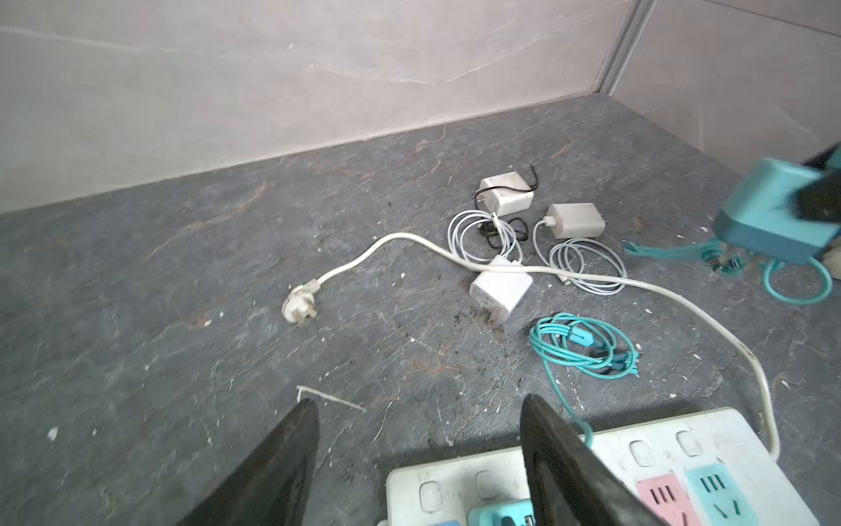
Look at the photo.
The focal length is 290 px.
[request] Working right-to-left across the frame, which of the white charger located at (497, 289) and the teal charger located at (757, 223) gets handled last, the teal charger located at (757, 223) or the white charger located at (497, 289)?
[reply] the white charger
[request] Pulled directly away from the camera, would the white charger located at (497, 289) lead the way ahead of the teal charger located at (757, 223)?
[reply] yes
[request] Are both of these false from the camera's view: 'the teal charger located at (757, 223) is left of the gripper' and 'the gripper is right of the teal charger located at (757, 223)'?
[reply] yes
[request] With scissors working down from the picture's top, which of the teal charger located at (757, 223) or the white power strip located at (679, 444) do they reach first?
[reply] the teal charger
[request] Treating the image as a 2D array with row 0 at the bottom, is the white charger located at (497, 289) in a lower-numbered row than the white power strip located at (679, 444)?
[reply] no
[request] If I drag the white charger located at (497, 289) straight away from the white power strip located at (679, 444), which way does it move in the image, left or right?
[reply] left
